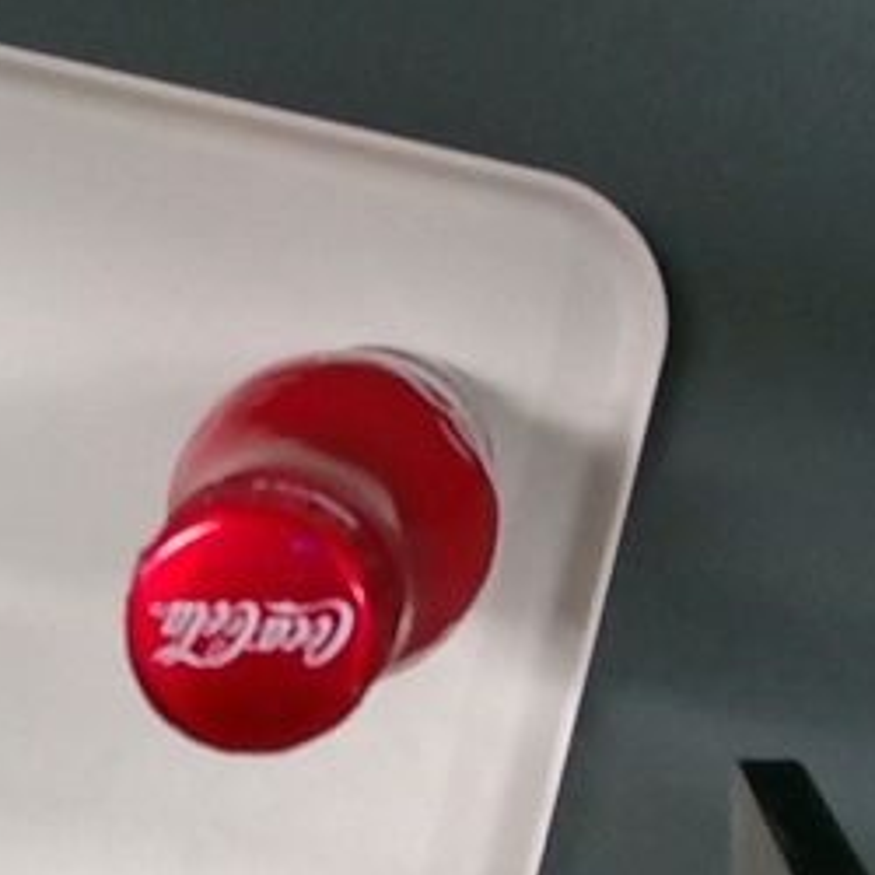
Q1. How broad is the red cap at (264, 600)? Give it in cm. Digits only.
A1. 2.6

